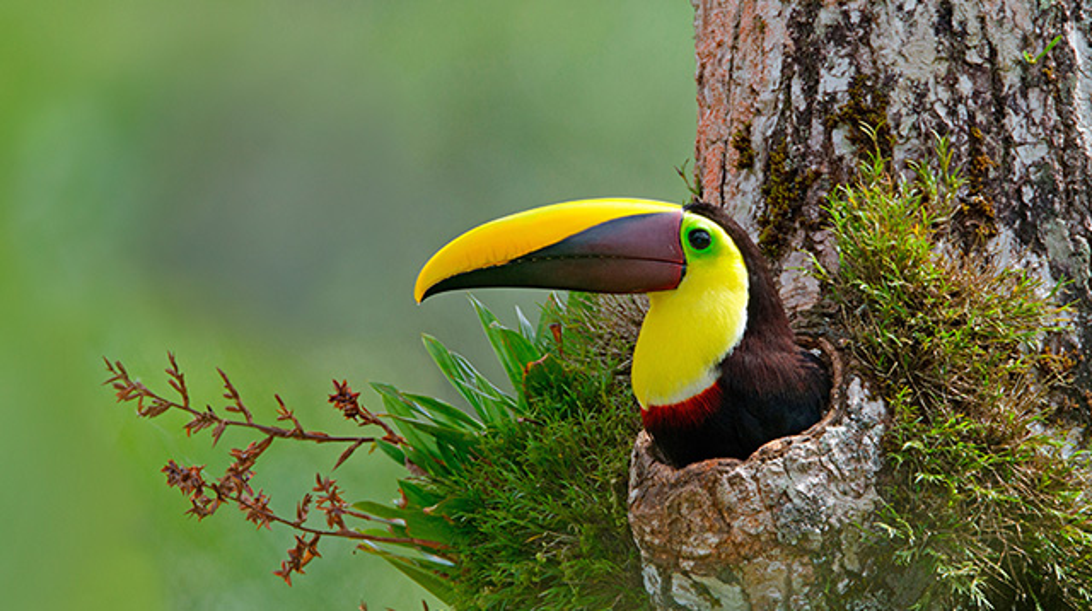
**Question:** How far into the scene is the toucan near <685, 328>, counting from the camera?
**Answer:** approx. 35.5 inches

